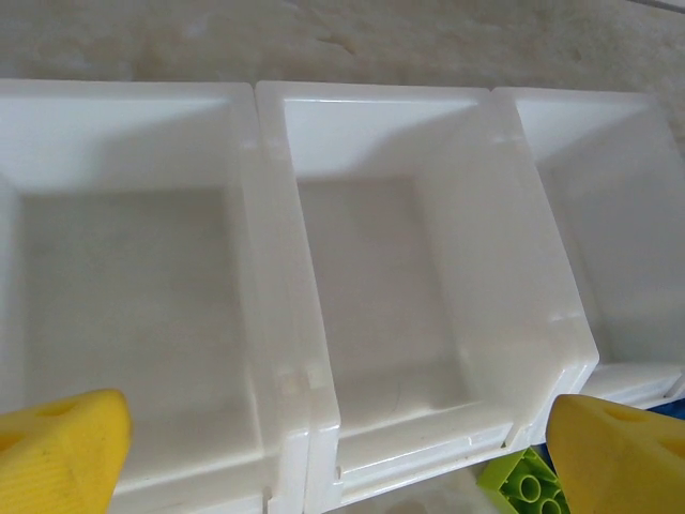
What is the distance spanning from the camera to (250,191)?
16.4 centimetres

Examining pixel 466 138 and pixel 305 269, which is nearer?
pixel 305 269

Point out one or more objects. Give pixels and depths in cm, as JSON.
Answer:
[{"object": "lime brick", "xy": [524, 489], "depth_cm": 22.4}, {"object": "containers", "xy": [289, 353], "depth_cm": 14.9}]

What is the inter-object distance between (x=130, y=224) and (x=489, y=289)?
0.193 meters

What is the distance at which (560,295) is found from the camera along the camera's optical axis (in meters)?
0.189

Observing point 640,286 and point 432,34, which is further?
point 432,34

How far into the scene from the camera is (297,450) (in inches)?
5.83

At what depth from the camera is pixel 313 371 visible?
149mm

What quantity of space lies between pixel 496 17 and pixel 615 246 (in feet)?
0.720

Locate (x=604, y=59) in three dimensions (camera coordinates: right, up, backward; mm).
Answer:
(247, 185, -382)

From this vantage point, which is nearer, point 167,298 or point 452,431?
point 452,431

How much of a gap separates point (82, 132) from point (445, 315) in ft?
0.686

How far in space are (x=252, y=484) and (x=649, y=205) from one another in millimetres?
274

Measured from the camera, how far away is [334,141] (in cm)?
21.9

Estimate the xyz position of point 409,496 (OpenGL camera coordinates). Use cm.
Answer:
(3.9, -12.5, -22.2)

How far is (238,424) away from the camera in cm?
20.7

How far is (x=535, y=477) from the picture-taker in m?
0.225

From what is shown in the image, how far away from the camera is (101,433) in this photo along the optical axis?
0.275 ft
